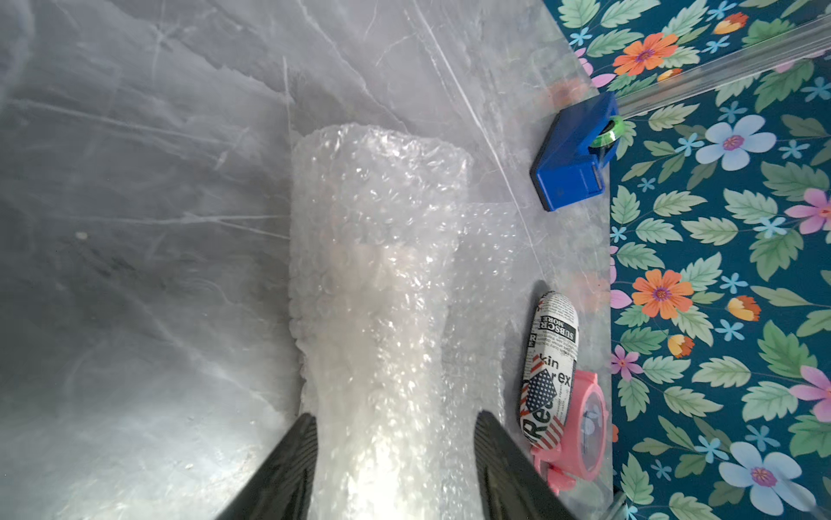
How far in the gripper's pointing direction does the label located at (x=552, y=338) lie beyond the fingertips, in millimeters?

Looks like 187 millimeters.

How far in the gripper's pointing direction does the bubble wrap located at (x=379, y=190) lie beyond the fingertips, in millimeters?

Looks like 75 millimeters.

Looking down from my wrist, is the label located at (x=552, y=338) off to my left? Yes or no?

no

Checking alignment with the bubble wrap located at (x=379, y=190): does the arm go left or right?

It's left for the bubble wrap located at (x=379, y=190).

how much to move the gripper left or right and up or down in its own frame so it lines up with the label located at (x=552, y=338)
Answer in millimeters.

The sideways and vertical offset from the gripper's axis to the label located at (x=552, y=338) is 166 millimeters to the right and 127 millimeters down.

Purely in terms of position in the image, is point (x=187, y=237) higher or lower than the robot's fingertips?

In the image, point (x=187, y=237) appears higher than the robot's fingertips.

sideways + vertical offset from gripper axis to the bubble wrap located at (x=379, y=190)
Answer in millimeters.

The gripper should go 11 millimeters to the left and 54 millimeters up.

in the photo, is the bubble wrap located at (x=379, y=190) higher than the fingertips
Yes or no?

Yes.

